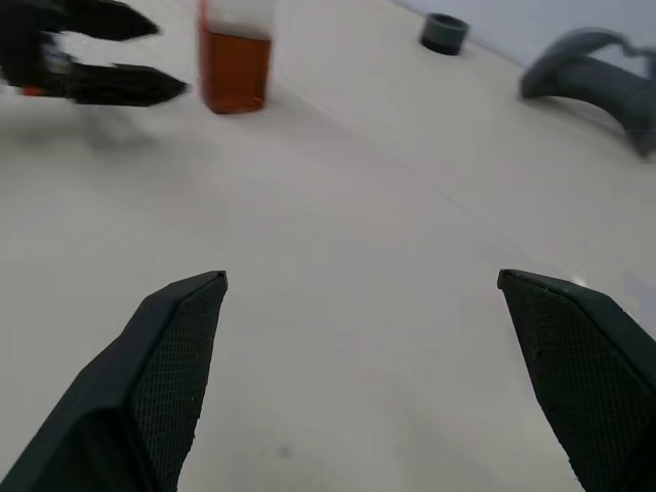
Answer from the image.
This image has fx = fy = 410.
does pixel (608, 367) sit further than 3 cm away from the lens
yes
Depth estimate for pixel (510, 245), please.
29.8 cm
Work out how far pixel (158, 423) is from the camera's viewpoint.
6.3 cm
whether pixel (426, 195) is farther from the viewer than pixel (193, 319)
yes
Distance of pixel (149, 418) from the lens?
6.1 cm
